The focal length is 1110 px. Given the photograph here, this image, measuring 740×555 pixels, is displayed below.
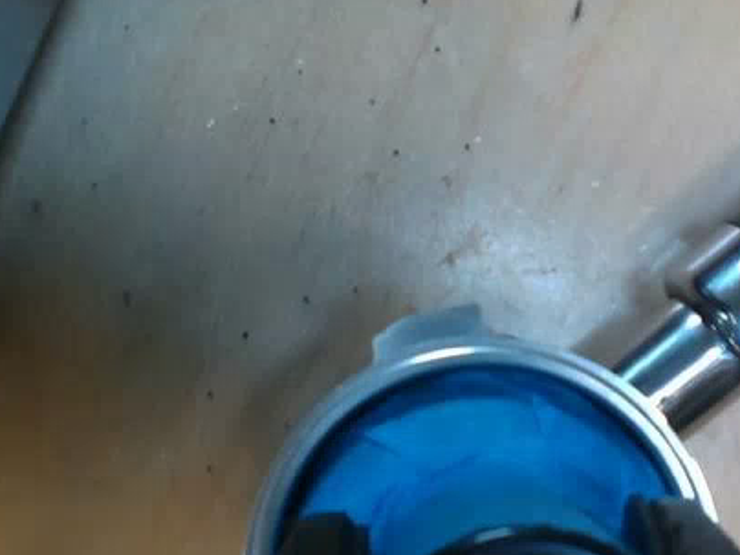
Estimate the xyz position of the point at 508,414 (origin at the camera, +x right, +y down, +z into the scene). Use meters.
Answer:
(0.016, 0.016, 0.131)

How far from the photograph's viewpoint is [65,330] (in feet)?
0.502

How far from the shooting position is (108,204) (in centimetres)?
15.3

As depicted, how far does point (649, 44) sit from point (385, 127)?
0.131ft

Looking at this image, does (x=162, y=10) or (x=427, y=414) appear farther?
(x=162, y=10)

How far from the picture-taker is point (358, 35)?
15.6cm

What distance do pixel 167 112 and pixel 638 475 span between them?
0.078m

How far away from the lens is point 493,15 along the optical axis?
158mm

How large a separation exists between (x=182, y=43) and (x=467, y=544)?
3.50 inches

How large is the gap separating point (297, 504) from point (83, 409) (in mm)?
35

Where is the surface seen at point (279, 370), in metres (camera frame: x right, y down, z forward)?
(-0.013, 0.013, 0.156)

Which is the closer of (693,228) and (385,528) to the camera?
(385,528)

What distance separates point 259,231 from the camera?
155 millimetres

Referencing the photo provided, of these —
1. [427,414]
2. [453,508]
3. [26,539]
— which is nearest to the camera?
[453,508]

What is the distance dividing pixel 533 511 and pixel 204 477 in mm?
63

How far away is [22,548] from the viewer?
153mm

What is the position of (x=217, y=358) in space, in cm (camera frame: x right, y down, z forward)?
(-2.1, 1.1, 15.5)

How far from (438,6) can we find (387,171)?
0.94 inches

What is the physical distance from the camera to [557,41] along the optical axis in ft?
0.522

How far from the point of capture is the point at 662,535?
0.342ft

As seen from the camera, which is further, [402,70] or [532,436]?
[402,70]

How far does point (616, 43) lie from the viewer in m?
0.160

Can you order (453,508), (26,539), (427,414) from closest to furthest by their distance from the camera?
(453,508) → (427,414) → (26,539)
